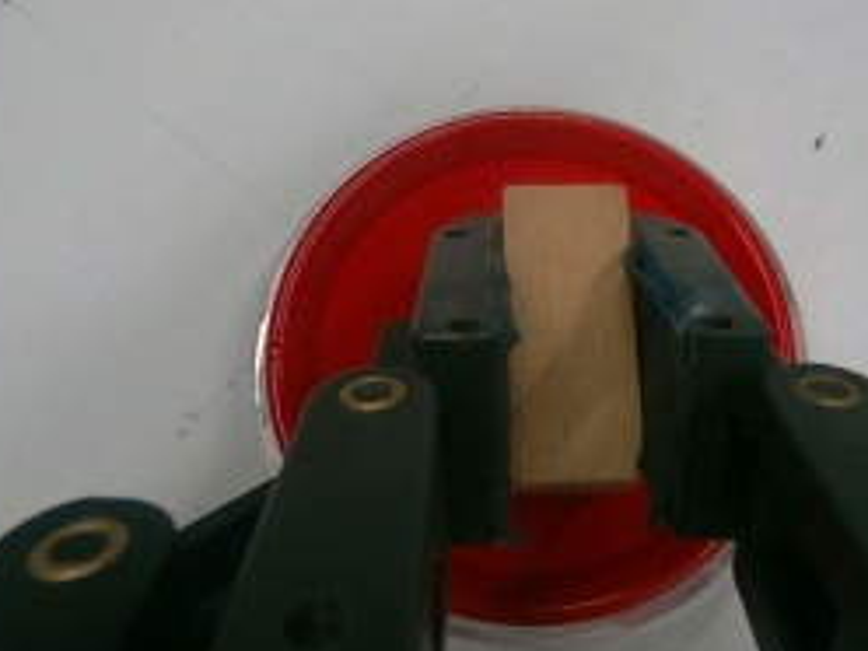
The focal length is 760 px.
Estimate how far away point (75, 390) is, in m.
0.119
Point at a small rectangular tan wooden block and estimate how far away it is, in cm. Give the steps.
Pixel: (565, 222)
Endpoints: (568, 188), (577, 493)
Size in the image = √((577 - 568)² + (493 - 188)²) = 305 px
True size ≈ 3.9 cm
Distance = focal length · true size / size in the image = 760 · 3.9 / 305 = 9.7 cm
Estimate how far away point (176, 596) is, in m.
0.061
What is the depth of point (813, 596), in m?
0.072
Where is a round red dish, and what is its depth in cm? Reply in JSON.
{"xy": [589, 565], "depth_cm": 10.2}
